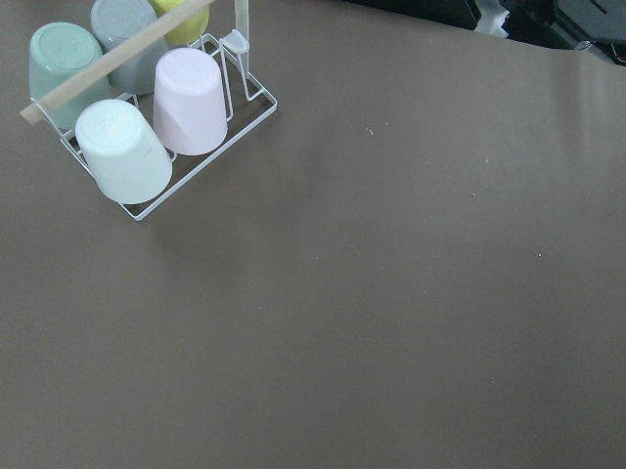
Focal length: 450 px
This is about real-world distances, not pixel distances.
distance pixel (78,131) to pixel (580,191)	62.5 cm
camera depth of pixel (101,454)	47.3 cm
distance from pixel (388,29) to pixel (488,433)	55.1 cm
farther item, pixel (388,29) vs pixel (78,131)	pixel (388,29)
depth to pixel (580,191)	63.5 cm
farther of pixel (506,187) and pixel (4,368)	pixel (506,187)
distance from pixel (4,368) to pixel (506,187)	63.9 cm
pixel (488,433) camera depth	53.8 cm
